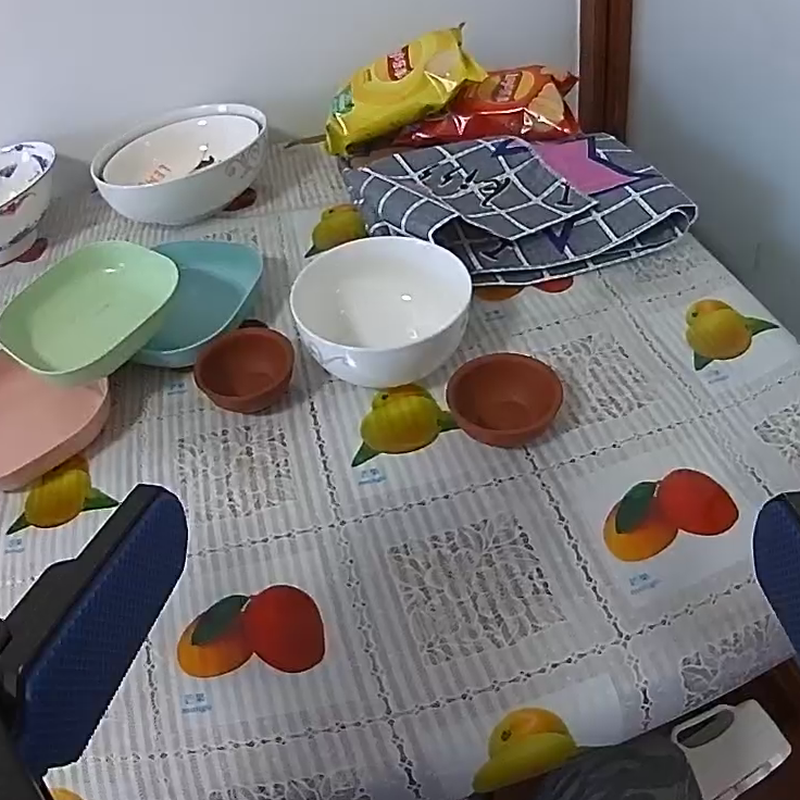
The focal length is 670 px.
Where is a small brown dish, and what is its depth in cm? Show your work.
Position in the image: (502, 398)
Endpoints: (446, 400), (562, 400)
Size in pixels = 562 - 446 = 116 px
True size ≈ 7.2 cm
Depth = focal length * true size / size in pixels = 670 * 7.2 / 116 = 41.6 cm
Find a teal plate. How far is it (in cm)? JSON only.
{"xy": [219, 275], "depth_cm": 55.3}
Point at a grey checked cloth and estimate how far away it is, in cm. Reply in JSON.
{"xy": [526, 212], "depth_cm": 57.2}
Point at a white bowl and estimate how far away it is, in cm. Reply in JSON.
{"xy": [382, 310], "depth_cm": 49.2}
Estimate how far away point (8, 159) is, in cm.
64.6
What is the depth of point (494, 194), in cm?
59.7
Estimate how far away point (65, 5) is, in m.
0.605
